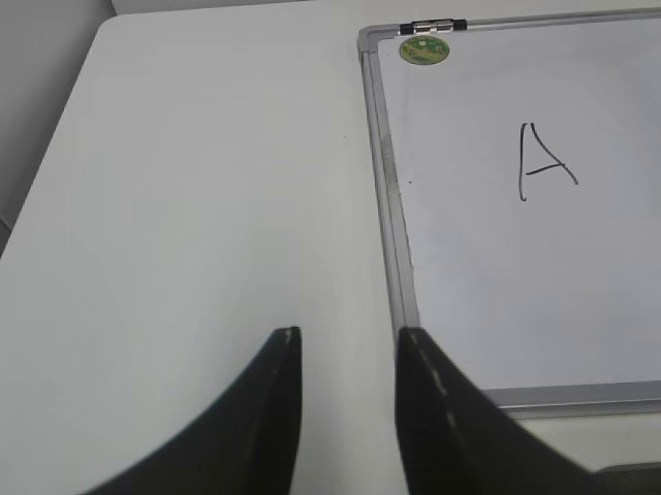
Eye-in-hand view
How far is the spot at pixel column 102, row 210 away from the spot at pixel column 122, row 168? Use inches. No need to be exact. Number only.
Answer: 2
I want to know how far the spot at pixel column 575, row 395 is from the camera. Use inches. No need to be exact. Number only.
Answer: 13
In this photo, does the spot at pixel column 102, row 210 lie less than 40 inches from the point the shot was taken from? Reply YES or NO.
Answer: YES
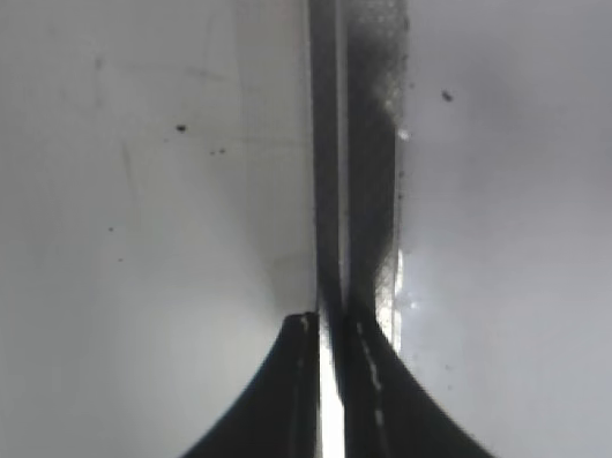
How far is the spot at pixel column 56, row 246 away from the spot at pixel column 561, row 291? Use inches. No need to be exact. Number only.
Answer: 4
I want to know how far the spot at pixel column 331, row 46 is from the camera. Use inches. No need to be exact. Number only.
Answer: 4
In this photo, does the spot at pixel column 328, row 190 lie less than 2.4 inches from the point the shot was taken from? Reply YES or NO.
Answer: NO
